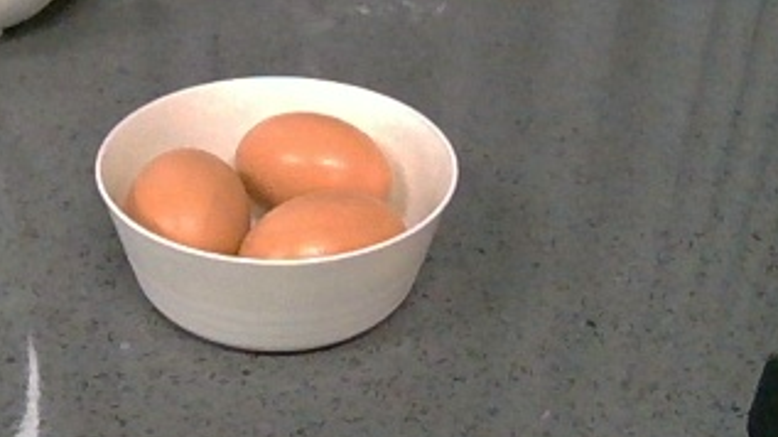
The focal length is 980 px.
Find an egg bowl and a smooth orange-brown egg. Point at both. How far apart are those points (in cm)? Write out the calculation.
Egg bowl: pixel (246, 303), depth ≈ 28.4 cm
Smooth orange-brown egg: pixel (317, 222), depth ≈ 29.2 cm
Difference in the image plane ≈ 3.1 cm
Depth difference = 29.2 − 28.4 = 0.8 cm
Distance = √(difference in the image plane² + depth difference²) = √(3.1² + 0.8²) = 3.2 cm
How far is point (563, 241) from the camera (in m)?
0.36
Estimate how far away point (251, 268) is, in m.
0.27
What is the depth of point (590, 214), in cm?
37.5
